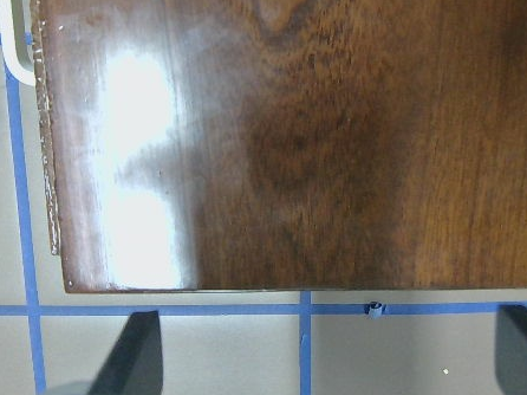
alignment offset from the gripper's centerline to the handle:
left: 0.153 m and up: 0.087 m
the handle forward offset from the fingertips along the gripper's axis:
0.136 m
